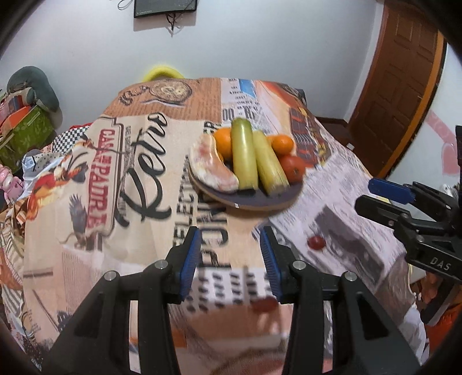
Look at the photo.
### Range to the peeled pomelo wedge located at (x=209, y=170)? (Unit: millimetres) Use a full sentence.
The peeled pomelo wedge located at (x=209, y=170) lies at roughly 248 mm from the camera.

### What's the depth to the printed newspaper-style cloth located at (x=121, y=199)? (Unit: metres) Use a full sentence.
In camera coordinates, the printed newspaper-style cloth located at (x=121, y=199) has a depth of 0.223 m.

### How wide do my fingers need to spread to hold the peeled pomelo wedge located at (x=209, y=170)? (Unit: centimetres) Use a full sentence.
For the peeled pomelo wedge located at (x=209, y=170), the width is 4.5 cm.

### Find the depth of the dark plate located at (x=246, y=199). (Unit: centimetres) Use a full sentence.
Measured from the camera, the dark plate located at (x=246, y=199) is 24.8 cm away.

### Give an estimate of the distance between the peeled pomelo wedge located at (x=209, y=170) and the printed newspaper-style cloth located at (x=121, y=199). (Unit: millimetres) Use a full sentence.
The straight-line distance between the peeled pomelo wedge located at (x=209, y=170) and the printed newspaper-style cloth located at (x=121, y=199) is 139 mm.

